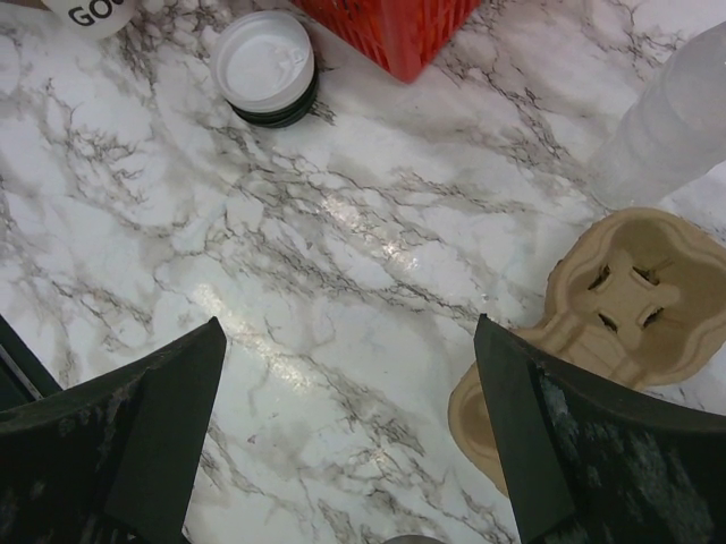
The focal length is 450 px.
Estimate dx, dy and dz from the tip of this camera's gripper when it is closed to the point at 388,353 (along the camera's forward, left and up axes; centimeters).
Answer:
(23.9, -2.6, -4.9)

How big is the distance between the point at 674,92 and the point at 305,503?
1.302 feet

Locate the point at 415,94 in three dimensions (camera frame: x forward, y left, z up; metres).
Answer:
(0.412, -0.046, 0.167)

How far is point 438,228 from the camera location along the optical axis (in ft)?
1.289

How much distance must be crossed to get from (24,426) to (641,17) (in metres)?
0.495

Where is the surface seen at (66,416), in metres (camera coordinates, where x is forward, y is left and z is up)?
(0.075, 0.051, -0.024)

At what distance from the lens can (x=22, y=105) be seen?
0.498 m

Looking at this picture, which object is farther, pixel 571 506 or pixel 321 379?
pixel 321 379

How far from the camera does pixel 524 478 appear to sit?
0.350 ft

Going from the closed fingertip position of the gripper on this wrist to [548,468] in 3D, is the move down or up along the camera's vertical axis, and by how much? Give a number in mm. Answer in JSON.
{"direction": "down", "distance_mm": 21}

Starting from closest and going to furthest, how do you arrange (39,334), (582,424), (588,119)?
(582,424)
(588,119)
(39,334)

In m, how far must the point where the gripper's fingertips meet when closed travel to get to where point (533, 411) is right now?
0.067

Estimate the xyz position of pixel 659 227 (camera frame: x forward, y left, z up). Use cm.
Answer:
(29.5, -19.7, 3.2)

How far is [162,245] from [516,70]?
0.374 meters

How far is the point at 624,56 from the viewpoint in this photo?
38.1 centimetres

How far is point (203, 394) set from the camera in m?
0.131

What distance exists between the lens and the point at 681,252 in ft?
0.961

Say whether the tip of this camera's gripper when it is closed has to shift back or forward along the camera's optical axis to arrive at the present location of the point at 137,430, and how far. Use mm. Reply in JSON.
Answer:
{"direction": "back", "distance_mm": 56}

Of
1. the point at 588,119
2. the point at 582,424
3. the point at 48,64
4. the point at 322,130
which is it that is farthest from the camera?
the point at 48,64

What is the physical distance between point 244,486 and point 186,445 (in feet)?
1.053

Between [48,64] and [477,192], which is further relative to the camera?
[48,64]

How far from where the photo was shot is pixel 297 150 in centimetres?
42.7

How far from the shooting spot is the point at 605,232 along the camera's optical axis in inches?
11.86

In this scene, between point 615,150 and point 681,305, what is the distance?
4.77 inches

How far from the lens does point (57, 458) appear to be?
6.9 centimetres

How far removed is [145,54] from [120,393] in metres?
0.502

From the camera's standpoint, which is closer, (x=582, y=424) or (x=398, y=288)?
(x=582, y=424)
